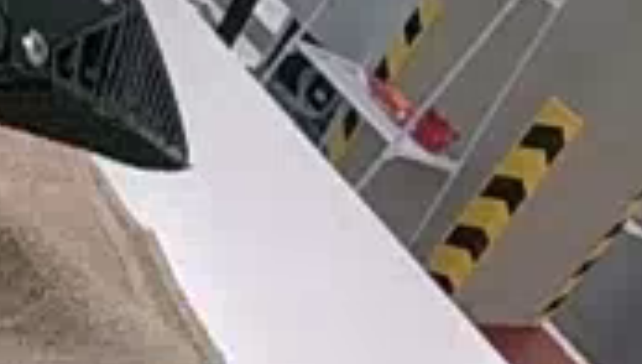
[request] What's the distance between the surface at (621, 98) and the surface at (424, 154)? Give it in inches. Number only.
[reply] 24.4
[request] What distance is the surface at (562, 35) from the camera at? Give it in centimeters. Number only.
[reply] 226.4
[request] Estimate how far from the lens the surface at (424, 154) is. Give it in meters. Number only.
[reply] 2.262
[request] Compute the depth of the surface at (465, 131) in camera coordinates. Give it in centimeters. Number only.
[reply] 243.4
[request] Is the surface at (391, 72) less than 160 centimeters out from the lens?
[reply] Nope
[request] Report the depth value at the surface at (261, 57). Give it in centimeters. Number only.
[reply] 357.8
